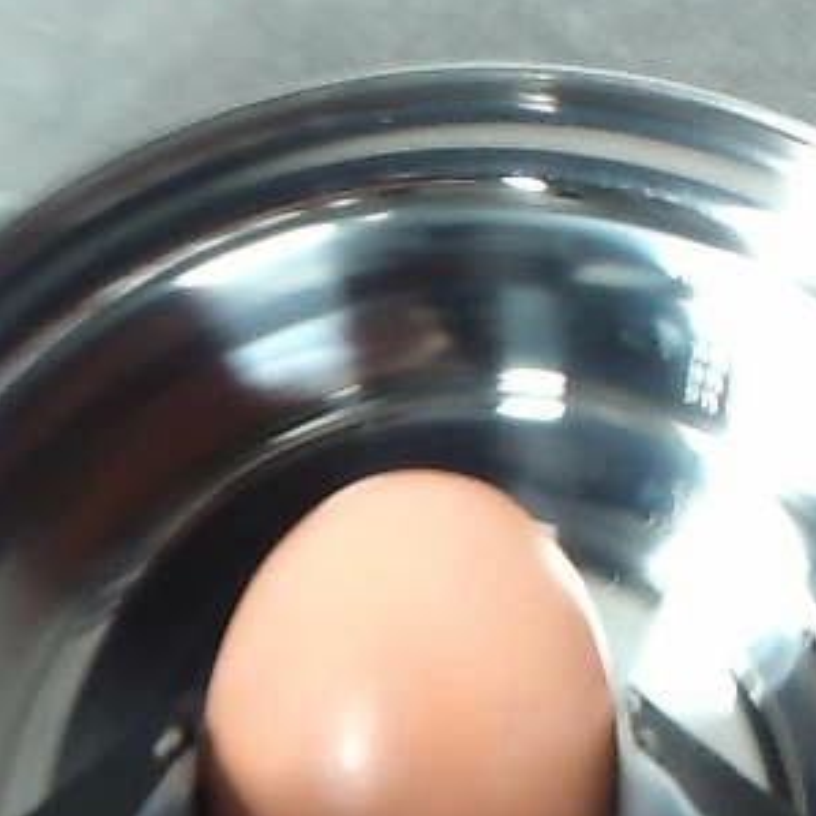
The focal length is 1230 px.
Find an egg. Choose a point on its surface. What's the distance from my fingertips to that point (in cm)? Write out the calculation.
Where the fingertips would meet: at (407, 727), depth ≈ 13.4 cm
Egg: at (405, 754), depth ≈ 10.5 cm
Ahead = object depth − fingertip depth = 10.5 − 13.4 = -2.9 cm
Right of the fingertips ≈ 0.0 cm
Down from the fingertips ≈ -0.3 cm
Total distance = √(ahead² + right² + down²) = √((-2.9)² + 0.0² + (-0.3)²) = 2.9 cm
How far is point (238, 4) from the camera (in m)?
0.41
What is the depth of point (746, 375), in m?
0.22
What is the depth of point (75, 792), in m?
0.10
